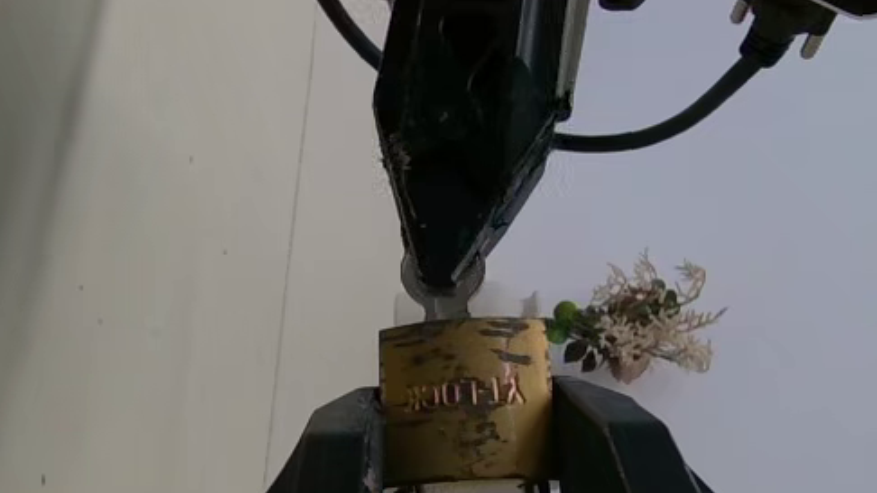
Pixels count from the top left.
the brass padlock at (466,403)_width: 2.3 cm
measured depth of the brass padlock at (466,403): 9.6 cm
